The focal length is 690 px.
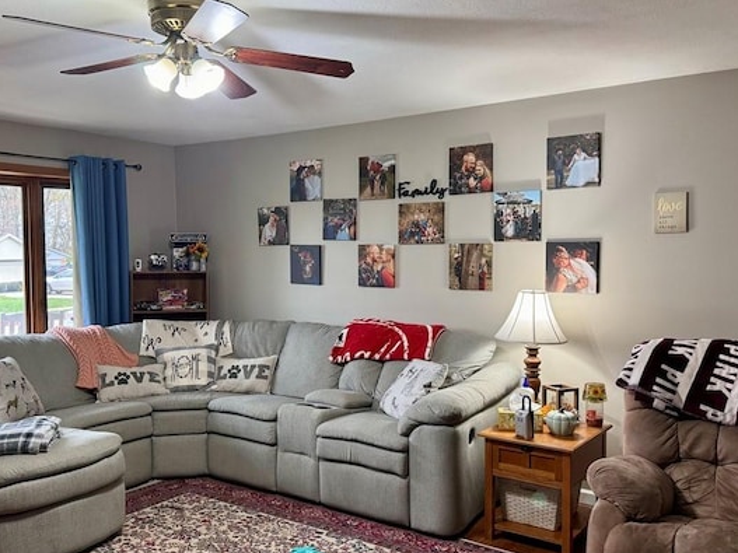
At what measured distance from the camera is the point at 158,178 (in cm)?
585

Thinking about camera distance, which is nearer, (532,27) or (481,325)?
(532,27)

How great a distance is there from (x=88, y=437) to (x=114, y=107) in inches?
82.1

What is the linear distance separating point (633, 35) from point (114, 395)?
361cm

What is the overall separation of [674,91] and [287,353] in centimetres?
289

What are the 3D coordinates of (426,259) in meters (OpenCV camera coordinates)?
(0.38, -0.11, 4.67)

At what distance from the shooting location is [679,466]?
2.87m

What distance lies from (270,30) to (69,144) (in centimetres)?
290

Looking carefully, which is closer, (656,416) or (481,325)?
(656,416)

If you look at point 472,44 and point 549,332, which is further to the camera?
point 549,332

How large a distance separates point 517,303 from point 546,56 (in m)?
1.36

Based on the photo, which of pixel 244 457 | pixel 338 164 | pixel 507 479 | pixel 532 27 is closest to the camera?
pixel 532 27

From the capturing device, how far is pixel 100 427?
160 inches

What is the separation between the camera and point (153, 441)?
14.4 ft

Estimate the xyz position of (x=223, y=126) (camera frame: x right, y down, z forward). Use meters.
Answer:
(-1.06, -1.09, 5.05)

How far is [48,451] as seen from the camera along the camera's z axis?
10.5 ft

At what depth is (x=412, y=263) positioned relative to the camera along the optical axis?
4729 mm

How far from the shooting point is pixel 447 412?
3.44 meters

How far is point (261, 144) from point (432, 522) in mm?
3234

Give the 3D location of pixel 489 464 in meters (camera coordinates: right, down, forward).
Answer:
(0.61, 0.96, 3.53)

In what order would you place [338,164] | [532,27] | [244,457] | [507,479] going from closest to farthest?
[532,27] < [507,479] < [244,457] < [338,164]

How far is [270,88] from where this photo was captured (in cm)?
389

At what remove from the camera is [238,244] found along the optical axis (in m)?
5.65
